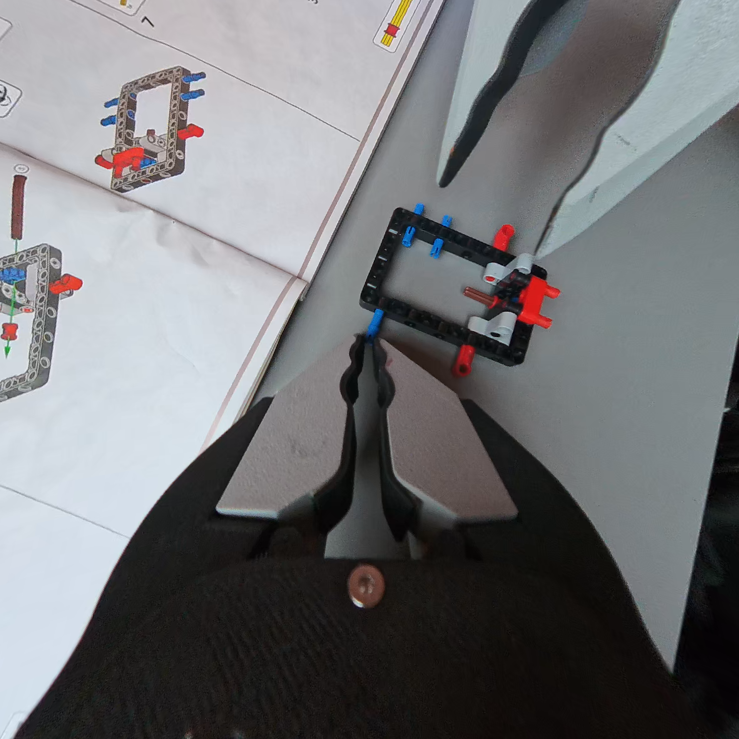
What's the 3D distance the point at column 20, row 496 to the point at column 234, row 277 (inches)? No need to be exact. Return JSON.
Answer:
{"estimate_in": 5}
Give me the depth of the point at column 49, row 99. Give it in inches. No need to be exact. Return JSON.
Answer:
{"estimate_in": 6}
For this photo, is the point at column 20, row 496 or the point at column 234, row 628 closer to the camera? Return JSON.
Answer:
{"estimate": "point at column 234, row 628"}
How far into the scene is the point at column 234, row 277, counting from the camera (inches)? No need to be exact. Return JSON.
Answer:
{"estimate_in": 5}
